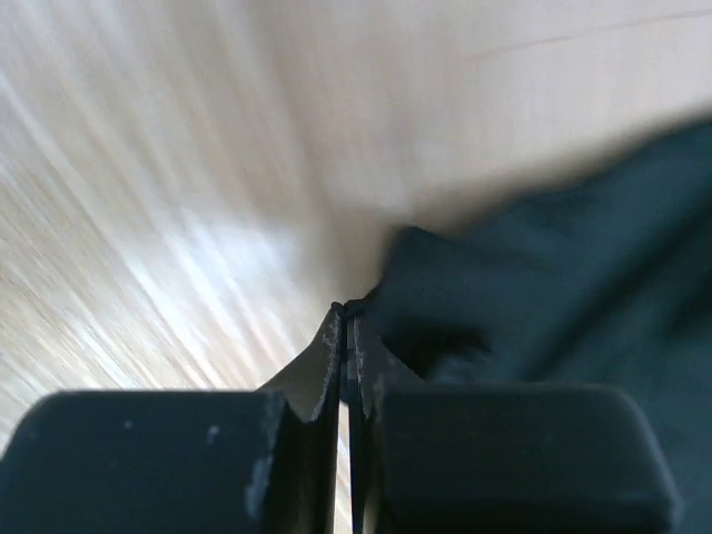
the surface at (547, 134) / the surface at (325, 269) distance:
10.5 cm
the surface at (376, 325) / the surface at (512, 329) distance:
6.1 cm
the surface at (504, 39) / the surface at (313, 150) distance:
7.7 cm
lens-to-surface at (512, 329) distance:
19.4 cm
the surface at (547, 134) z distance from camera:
17.4 cm
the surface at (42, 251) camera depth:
14.9 cm
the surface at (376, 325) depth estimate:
18.6 cm
